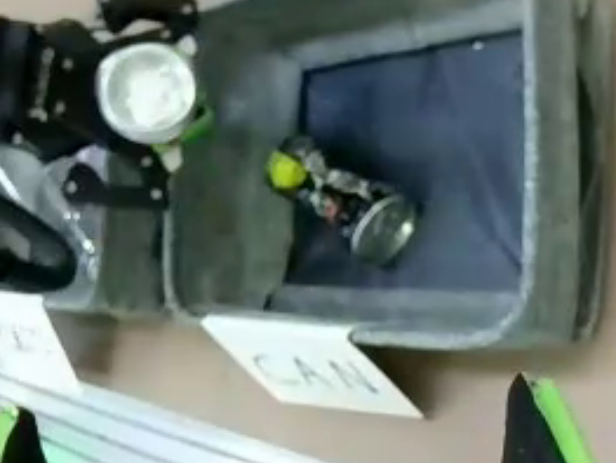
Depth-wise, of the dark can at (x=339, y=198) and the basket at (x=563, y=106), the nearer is the basket.
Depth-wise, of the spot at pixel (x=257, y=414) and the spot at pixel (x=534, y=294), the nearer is the spot at pixel (x=534, y=294).
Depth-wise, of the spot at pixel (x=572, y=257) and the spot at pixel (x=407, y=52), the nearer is the spot at pixel (x=572, y=257).
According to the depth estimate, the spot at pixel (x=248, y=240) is 63.6 centimeters from the camera.
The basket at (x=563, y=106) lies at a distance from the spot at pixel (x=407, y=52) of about 17.6 centimeters.
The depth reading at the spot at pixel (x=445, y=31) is 55.7 centimeters.
